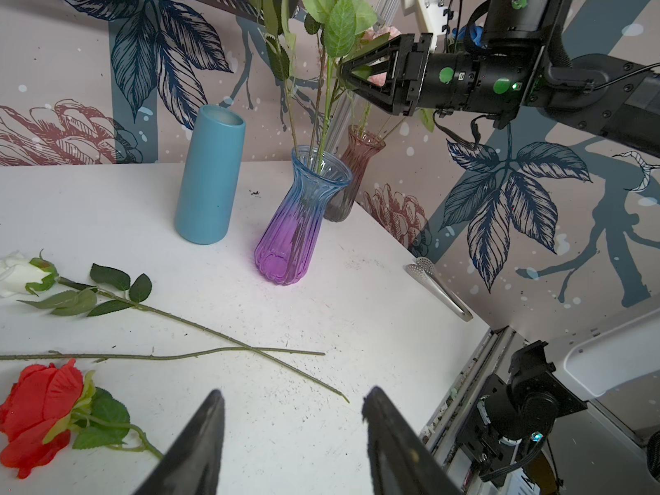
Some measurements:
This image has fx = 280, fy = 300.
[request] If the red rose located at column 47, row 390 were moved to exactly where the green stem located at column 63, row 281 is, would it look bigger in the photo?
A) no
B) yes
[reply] A
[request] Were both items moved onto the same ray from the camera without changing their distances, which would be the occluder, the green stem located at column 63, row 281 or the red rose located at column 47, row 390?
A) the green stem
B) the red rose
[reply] B
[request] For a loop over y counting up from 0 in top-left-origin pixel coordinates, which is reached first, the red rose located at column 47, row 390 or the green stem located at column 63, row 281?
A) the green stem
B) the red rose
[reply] A
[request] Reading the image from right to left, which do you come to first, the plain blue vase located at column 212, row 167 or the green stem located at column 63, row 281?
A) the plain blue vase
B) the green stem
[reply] A
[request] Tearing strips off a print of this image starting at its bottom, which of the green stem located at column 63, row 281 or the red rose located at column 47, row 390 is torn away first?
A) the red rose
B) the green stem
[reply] A
